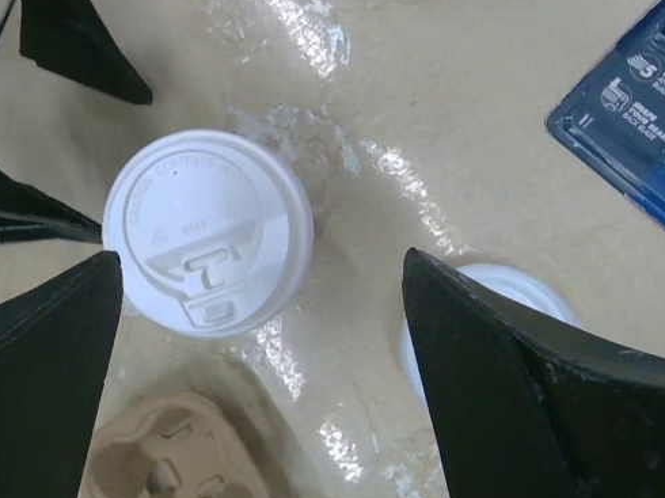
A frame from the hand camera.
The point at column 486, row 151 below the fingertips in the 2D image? No.
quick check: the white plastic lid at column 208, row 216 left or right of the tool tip Left.
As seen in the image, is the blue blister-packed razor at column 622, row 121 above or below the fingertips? Above.
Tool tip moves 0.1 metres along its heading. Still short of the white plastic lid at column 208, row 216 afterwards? No.
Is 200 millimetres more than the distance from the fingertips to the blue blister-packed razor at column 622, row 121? No.
